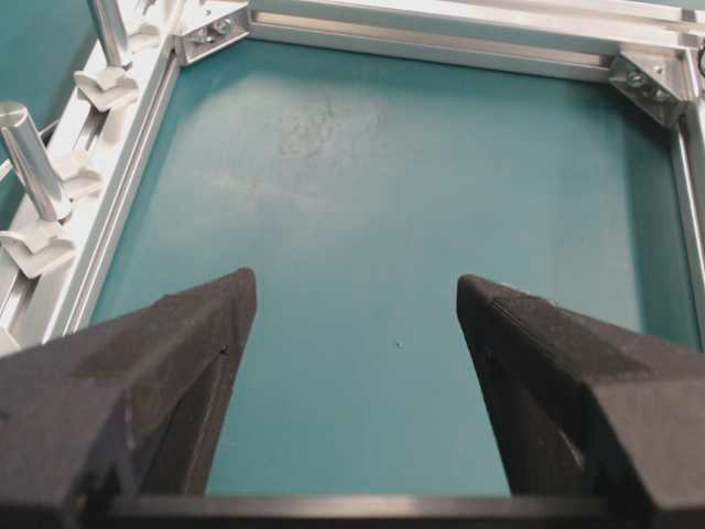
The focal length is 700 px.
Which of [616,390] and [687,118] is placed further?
[687,118]

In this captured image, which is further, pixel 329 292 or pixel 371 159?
pixel 371 159

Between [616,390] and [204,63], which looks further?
[204,63]

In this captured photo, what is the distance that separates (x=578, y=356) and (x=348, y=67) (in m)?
0.275

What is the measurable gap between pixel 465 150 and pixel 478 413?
128 mm

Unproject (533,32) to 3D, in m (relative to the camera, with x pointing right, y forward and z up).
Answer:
(0.092, 0.333, 0.108)

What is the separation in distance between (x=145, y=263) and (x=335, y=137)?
10.6 centimetres

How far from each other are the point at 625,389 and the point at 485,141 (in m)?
0.254

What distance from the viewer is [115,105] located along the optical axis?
0.950ft

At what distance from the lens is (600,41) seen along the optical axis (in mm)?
332

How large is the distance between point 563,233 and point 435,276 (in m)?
0.063

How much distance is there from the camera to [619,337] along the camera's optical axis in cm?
11.1

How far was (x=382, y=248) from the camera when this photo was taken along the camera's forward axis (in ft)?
0.974

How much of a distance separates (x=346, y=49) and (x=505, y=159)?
3.90 inches

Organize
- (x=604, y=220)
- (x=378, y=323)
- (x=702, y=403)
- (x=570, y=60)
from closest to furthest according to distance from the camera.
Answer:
(x=702, y=403)
(x=378, y=323)
(x=604, y=220)
(x=570, y=60)

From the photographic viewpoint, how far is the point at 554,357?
0.103 m

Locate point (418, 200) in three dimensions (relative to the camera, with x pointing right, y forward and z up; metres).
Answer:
(0.035, 0.311, 0.027)

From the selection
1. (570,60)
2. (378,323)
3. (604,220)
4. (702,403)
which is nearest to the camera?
(702,403)

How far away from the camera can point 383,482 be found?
246 mm

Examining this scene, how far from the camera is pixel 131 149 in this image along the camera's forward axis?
29.1 centimetres

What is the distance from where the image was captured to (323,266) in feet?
0.954

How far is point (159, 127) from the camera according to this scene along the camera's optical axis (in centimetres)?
32.3

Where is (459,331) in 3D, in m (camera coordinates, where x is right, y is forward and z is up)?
(0.048, 0.279, -0.028)
